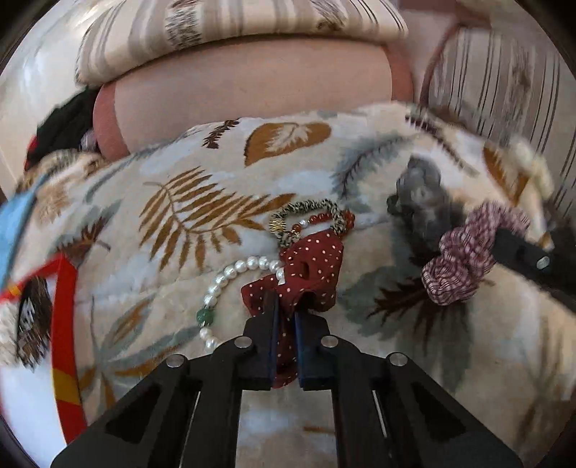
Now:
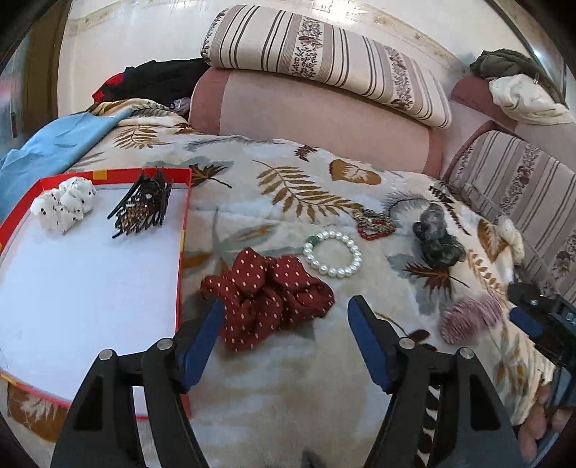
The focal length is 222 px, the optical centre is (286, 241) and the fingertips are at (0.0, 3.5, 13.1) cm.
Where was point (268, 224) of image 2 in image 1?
[142, 301]
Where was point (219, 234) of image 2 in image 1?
[97, 337]
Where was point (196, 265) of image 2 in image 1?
[86, 386]
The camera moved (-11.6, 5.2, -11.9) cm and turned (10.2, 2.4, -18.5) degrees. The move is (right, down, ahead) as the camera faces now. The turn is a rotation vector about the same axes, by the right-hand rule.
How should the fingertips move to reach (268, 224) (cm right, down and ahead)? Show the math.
Same point in image 1: (142, 301)
Lens distortion: too large to triangulate
Estimated depth ≈ 25.2 cm
Right of the camera = (x - centre x) * depth / focal length = (268 - 286) * 25.2 / 222 = -2.0 cm
Down from the camera = (y - centre y) * depth / focal length = (224 - 241) * 25.2 / 222 = -1.9 cm
Offset = (right, down, depth) - fingertips = (-2.0, -1.9, 25.2) - (0.0, 3.5, 13.1) = (-2.0, -5.4, 12.1) cm
Between the fingers? no
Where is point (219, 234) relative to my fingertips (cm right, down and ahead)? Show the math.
Same point in image 1: (97, 337)
Lens distortion: too large to triangulate
Estimated depth ≈ 22.2 cm
Right of the camera ≈ -6.9 cm
Down from the camera ≈ -0.7 cm
Offset = (right, down, depth) - fingertips = (-6.9, -0.7, 22.2) - (0.0, 3.5, 13.1) = (-6.9, -4.2, 9.1) cm
Between the fingers? no
